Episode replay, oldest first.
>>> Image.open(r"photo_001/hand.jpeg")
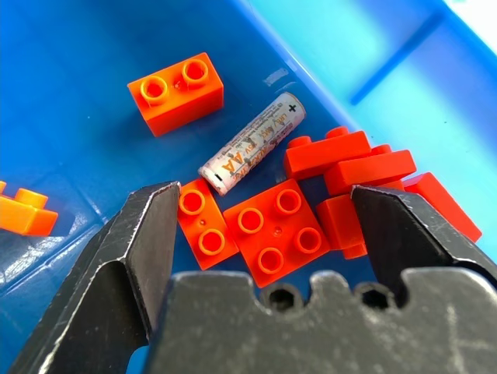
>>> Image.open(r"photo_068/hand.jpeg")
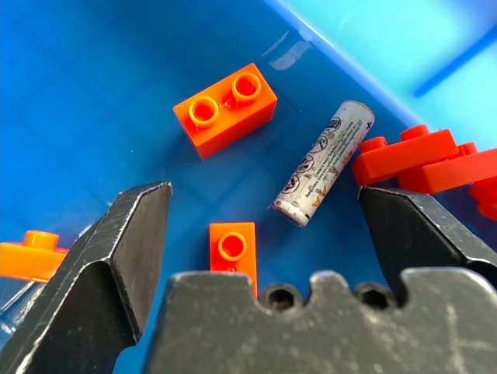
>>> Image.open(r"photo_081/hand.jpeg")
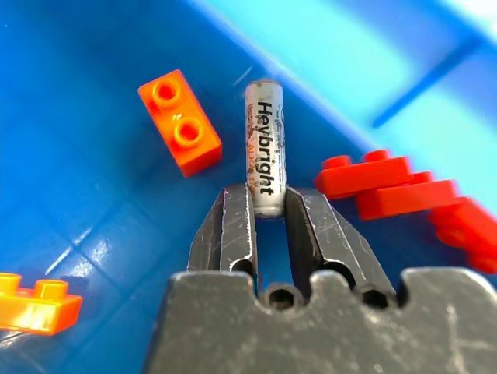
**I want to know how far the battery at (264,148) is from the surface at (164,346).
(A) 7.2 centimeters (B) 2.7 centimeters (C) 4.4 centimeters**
(A) 7.2 centimeters

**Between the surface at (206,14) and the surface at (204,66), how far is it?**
2.3 centimeters

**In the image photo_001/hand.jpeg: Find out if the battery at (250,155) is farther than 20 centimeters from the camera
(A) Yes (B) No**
(B) No

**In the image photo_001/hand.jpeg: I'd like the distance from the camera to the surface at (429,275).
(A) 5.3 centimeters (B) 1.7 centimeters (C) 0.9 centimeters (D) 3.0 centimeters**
(A) 5.3 centimeters

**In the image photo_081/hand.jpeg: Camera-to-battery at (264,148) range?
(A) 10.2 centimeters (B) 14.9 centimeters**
(A) 10.2 centimeters

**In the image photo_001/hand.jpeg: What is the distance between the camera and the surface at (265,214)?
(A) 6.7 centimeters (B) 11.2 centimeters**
(B) 11.2 centimeters

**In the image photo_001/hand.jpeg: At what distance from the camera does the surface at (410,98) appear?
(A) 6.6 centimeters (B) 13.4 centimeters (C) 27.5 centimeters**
(B) 13.4 centimeters

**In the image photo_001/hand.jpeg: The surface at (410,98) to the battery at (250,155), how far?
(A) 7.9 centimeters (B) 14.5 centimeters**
(A) 7.9 centimeters

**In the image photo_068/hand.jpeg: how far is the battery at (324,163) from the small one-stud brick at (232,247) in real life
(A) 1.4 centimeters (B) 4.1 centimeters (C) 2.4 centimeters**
(B) 4.1 centimeters

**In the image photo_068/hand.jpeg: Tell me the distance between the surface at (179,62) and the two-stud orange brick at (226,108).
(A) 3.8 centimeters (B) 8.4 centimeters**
(A) 3.8 centimeters

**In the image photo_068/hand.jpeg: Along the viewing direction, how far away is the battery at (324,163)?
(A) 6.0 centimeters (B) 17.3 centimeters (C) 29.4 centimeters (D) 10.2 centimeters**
(D) 10.2 centimeters

